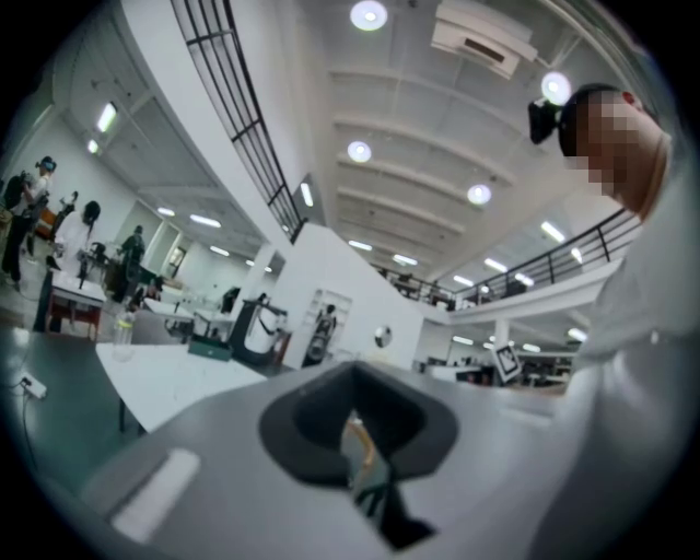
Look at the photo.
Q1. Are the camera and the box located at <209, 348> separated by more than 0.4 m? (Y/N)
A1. Y

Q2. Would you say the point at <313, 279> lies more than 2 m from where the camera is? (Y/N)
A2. Y

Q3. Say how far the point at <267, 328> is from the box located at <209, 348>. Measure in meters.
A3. Around 2.14 m.

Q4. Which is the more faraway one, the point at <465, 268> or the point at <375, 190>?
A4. The point at <465, 268> is the more distant one.

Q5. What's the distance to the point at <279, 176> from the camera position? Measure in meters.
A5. 3.06 m from the camera.

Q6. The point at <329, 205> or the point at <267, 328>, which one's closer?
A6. The point at <267, 328>, it seems.

